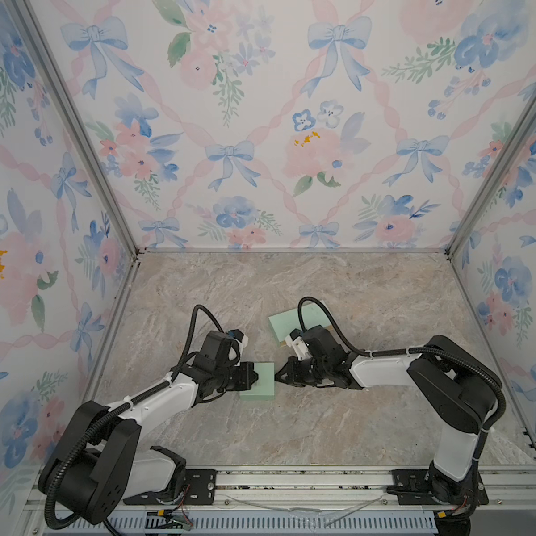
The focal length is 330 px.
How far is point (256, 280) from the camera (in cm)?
115.0
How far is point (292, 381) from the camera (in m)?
0.804
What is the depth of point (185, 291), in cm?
111.3
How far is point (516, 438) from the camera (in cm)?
83.3
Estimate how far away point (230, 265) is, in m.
1.194
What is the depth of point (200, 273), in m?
1.171
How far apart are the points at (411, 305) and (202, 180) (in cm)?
78.1
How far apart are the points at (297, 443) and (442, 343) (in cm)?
46.1
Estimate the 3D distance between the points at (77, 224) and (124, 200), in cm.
21.3
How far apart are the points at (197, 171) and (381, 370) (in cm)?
78.3
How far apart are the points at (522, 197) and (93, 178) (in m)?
1.240
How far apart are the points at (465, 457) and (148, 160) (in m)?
1.064
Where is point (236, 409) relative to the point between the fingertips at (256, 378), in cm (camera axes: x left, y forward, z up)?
5.2, -1.3, -7.9
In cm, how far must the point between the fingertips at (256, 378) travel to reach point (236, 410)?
9.7
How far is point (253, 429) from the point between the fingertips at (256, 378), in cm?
12.6
